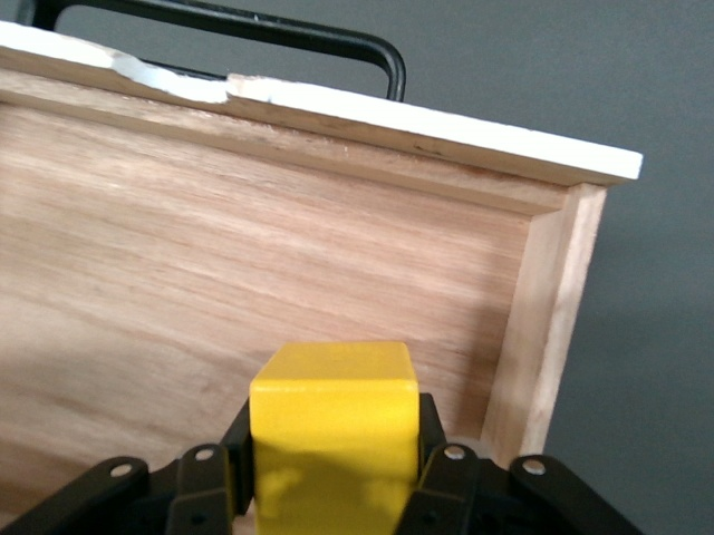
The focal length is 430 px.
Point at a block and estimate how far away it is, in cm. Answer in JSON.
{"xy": [333, 406], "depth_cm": 12.1}
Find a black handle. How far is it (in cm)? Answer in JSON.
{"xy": [286, 38], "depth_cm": 18.2}
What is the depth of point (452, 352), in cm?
21.5
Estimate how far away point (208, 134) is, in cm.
18.2
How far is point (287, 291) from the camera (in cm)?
21.5
